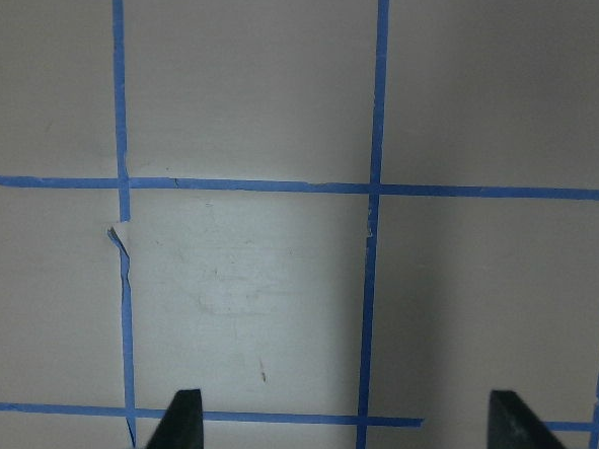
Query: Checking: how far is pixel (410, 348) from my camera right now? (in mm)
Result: Pixel (410, 348) sits about 469 millimetres away.
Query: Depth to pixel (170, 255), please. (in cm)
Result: Maybe 46.3 centimetres.
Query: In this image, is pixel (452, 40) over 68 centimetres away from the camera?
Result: no
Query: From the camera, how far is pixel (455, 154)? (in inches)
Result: Estimated at 17.4 inches.
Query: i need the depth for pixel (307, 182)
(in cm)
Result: The depth is 44.9 centimetres.
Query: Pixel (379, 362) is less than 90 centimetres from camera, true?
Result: yes
